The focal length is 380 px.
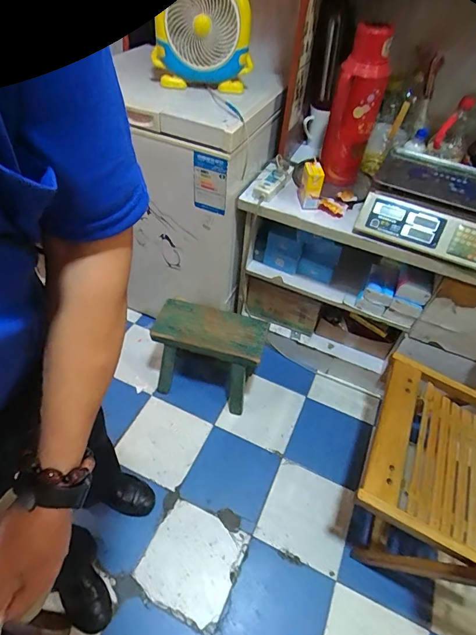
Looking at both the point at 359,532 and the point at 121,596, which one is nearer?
the point at 121,596

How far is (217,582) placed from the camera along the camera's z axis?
39.26 inches

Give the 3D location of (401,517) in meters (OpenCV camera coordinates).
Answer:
(0.352, 0.428, 0.822)

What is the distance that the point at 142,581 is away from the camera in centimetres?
98.7

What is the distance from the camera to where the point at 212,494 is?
113.3cm

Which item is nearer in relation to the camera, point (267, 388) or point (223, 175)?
point (223, 175)

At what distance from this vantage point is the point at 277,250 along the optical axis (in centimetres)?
123.5

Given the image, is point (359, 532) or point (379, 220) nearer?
point (379, 220)

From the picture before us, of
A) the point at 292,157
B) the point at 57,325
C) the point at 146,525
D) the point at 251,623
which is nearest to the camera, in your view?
the point at 57,325

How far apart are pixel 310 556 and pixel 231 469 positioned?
0.317 m

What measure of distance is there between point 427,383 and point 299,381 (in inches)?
18.90

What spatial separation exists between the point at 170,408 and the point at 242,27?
111.4 cm

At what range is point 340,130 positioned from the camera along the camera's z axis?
104.8 centimetres

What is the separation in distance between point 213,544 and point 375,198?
1.009m

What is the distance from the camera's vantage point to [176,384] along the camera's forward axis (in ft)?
4.430

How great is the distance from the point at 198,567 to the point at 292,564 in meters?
0.255

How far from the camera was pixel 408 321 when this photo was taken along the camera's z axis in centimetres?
109.3

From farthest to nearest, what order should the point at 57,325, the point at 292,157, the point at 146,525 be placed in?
the point at 292,157 → the point at 146,525 → the point at 57,325

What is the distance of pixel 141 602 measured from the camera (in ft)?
3.144

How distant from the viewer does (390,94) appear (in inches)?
43.52

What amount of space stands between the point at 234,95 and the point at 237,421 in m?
1.001

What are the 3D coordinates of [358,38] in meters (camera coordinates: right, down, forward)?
(0.306, -0.710, 0.975)

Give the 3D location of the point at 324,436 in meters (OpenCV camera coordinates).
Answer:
(0.310, 0.423, 1.365)
